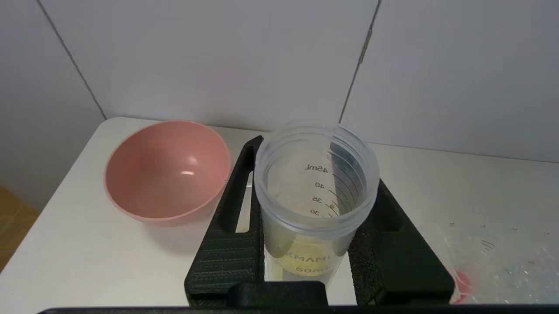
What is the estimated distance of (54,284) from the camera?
1.061 feet

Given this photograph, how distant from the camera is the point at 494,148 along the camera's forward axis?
46.8 centimetres

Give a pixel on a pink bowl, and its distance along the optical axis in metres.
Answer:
[168, 170], 0.409 metres

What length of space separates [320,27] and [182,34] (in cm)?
17.0

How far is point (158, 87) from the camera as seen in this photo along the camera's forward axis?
0.421 m

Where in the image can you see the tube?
(315,192)

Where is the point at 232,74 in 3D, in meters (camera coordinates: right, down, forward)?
(-0.061, -0.112, 0.392)

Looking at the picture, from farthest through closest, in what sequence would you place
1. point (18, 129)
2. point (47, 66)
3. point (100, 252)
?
point (18, 129), point (47, 66), point (100, 252)

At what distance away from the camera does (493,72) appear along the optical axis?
0.356m

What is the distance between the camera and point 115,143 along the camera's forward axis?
450 mm

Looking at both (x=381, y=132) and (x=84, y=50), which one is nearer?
(x=84, y=50)

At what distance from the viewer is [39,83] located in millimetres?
430

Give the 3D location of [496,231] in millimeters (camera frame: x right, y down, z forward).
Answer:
(312, 109, 397)

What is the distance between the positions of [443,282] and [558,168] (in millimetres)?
601

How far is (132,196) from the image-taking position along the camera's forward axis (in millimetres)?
359

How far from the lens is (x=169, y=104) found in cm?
44.8

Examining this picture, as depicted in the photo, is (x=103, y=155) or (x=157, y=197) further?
(x=103, y=155)

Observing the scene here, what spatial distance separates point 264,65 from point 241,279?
0.344 meters

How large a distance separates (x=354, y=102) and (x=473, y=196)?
0.780ft
